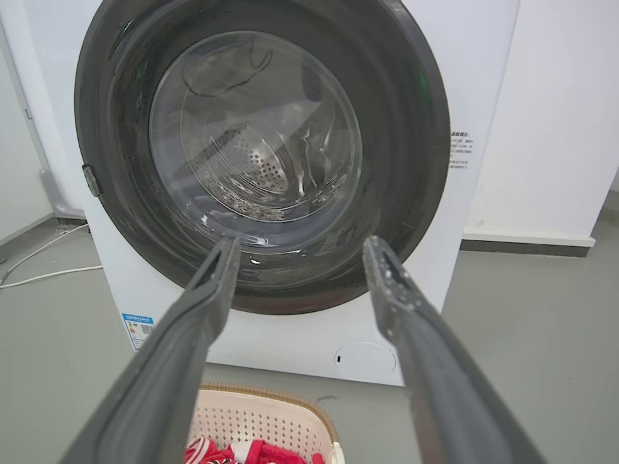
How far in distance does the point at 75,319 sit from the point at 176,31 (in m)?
0.826

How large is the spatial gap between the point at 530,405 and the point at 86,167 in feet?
2.939

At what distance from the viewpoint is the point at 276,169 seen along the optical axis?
1.590 ft

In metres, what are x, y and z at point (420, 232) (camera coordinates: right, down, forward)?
(0.141, 0.000, 0.410)

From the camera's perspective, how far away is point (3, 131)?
39.16 inches

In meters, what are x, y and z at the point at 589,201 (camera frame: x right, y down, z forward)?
(0.875, -0.096, 0.997)

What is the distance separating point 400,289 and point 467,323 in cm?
86.2

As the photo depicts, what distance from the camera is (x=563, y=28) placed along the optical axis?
0.785m

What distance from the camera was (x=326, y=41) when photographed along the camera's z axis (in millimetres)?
340

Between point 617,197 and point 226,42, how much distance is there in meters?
1.712

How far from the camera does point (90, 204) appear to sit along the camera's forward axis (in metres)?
0.505

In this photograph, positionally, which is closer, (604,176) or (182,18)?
(182,18)

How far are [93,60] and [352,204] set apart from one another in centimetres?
38.0

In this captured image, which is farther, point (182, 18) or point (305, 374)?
point (305, 374)

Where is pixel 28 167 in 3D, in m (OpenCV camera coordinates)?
(-1.042, -0.238, 1.101)

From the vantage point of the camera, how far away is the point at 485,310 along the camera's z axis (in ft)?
2.860

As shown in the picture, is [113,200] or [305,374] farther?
[305,374]

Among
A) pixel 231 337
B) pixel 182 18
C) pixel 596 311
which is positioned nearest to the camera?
pixel 182 18

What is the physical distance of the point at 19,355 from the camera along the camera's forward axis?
71.7cm

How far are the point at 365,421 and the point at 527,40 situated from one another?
3.231 ft

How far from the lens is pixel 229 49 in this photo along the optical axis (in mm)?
383

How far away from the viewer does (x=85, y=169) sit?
43.9cm

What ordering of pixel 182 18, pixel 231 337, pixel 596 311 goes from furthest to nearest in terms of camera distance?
pixel 596 311 > pixel 231 337 > pixel 182 18
